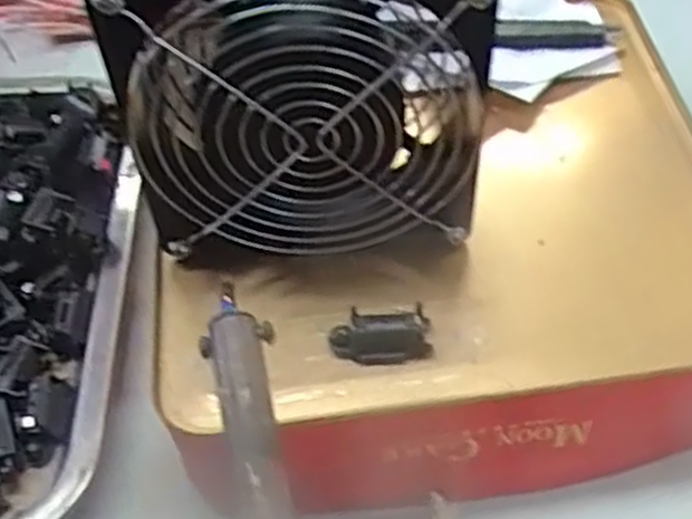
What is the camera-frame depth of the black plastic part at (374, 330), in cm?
30.3
